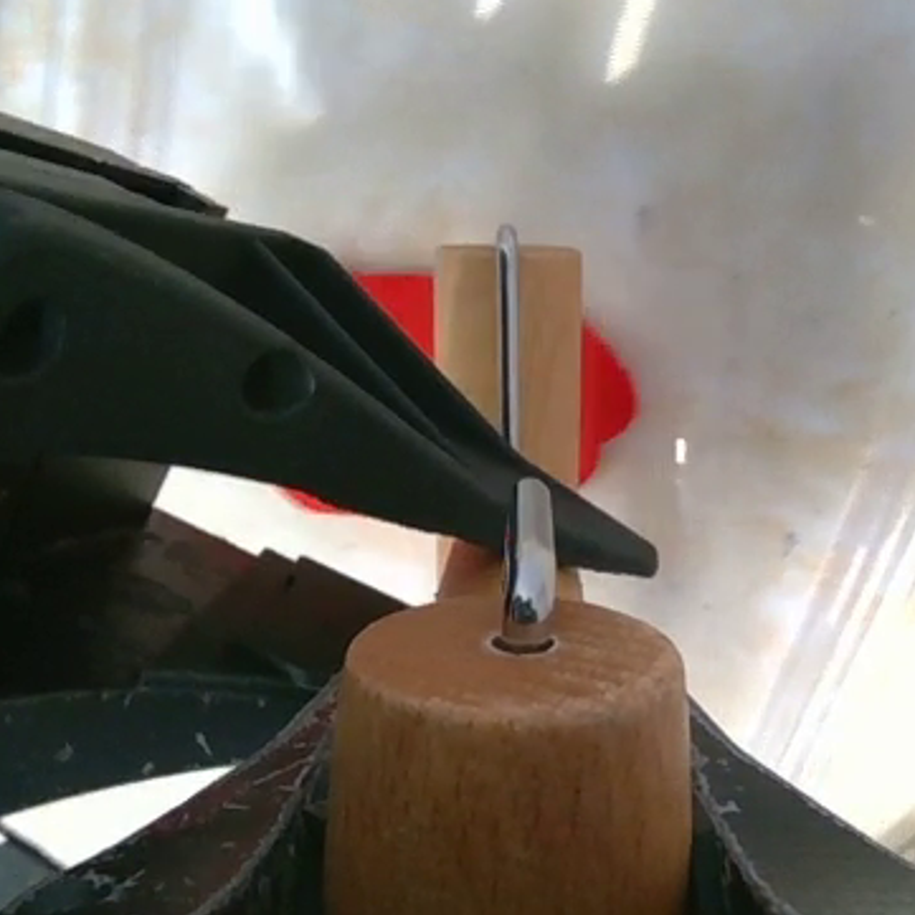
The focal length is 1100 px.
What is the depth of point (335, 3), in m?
0.266
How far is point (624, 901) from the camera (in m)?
0.078
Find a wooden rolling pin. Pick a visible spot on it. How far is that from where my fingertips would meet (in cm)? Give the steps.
Where the fingertips would meet: pixel (511, 678), depth ≈ 14.9 cm
Wooden rolling pin: pixel (505, 850), depth ≈ 7.5 cm
Forward = object depth - fingertip depth = 7.5 - 14.9 = -7.4 cm
Right of the fingertips ≈ 0.2 cm
Down from the fingertips ≈ 0.2 cm
Distance = sqrt(forward^2 + right^2 + down^2) = sqrt((-7.4)^2 + 0.2^2 + 0.2^2) = 7.4 cm
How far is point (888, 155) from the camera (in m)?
0.231
